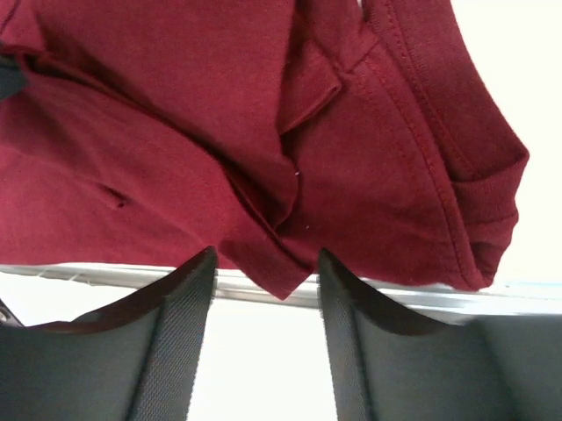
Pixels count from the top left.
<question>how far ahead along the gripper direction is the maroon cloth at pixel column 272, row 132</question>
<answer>The forward distance from the fingertips along the gripper's pointing direction to the maroon cloth at pixel column 272, row 132 is 0.019 m.</answer>
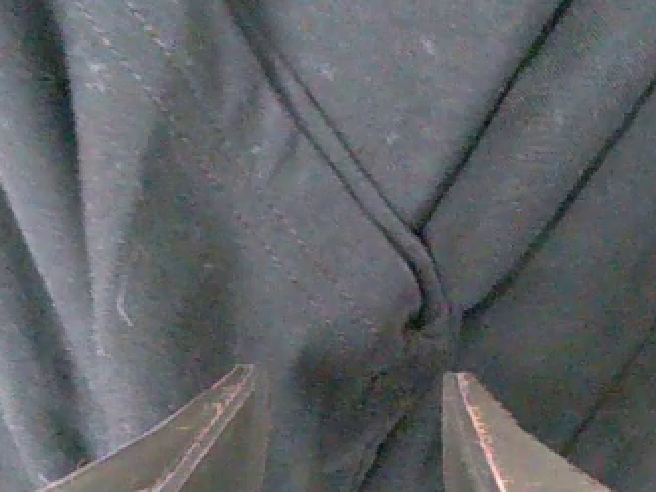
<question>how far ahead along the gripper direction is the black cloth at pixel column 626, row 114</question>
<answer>The forward distance from the fingertips along the gripper's pointing direction to the black cloth at pixel column 626, row 114 is 0.048 m.</answer>
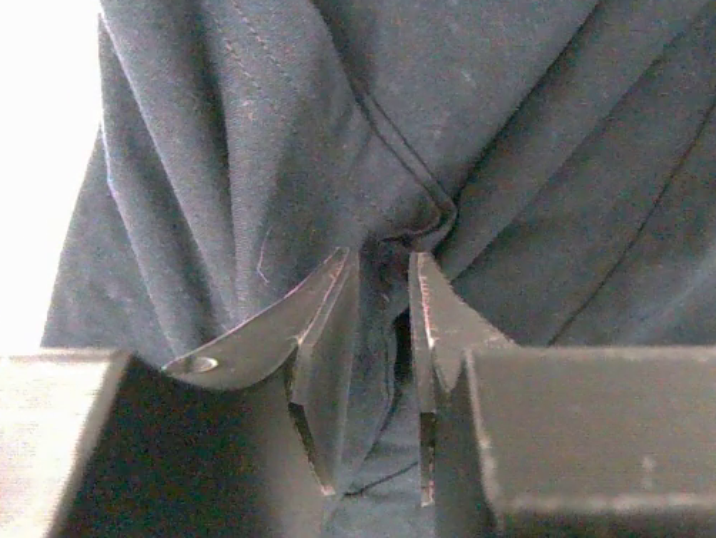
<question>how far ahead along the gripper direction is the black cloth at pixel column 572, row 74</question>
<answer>The forward distance from the fingertips along the gripper's pointing direction to the black cloth at pixel column 572, row 74 is 0.037 m.</answer>
